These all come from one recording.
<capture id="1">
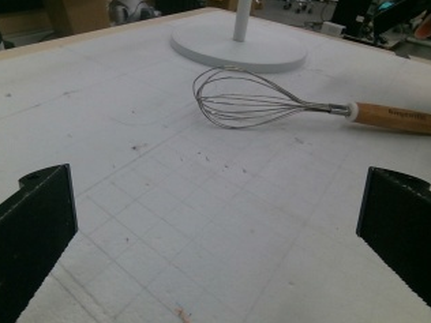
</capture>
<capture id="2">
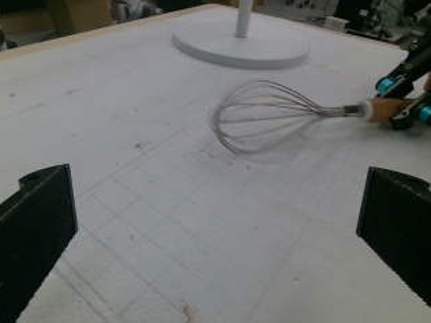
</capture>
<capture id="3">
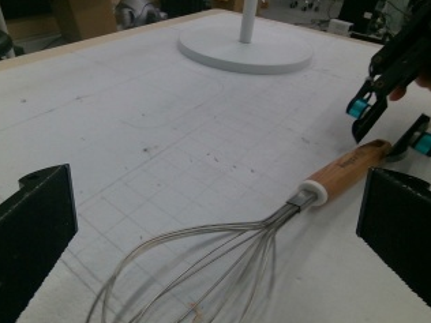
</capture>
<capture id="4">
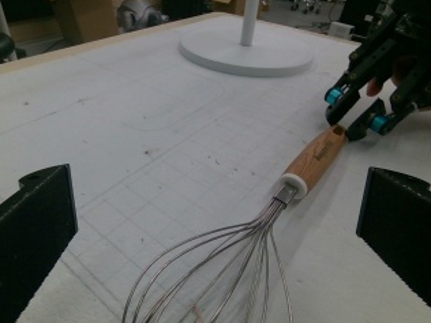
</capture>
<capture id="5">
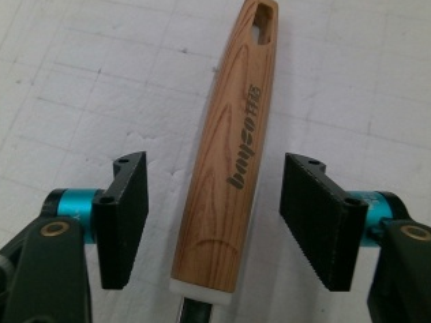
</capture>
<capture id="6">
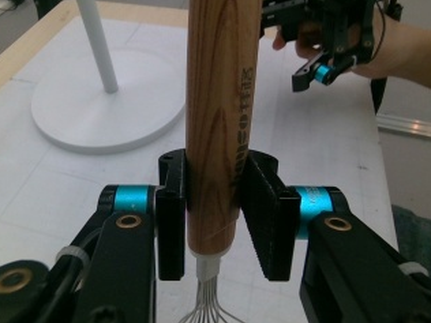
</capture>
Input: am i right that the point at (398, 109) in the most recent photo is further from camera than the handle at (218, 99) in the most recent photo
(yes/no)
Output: yes
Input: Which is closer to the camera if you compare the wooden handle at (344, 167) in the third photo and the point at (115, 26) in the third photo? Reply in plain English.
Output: Looks like the wooden handle at (344, 167) in the third photo.
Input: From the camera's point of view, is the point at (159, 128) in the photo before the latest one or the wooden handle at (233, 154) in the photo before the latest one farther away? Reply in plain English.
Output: The more distant is the point at (159, 128) in the photo before the latest one.
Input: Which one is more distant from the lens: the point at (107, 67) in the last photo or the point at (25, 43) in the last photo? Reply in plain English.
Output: The point at (25, 43) in the last photo lies farther out.
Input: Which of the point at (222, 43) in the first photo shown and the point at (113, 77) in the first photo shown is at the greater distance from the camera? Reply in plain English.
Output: It would be the point at (222, 43) in the first photo shown.
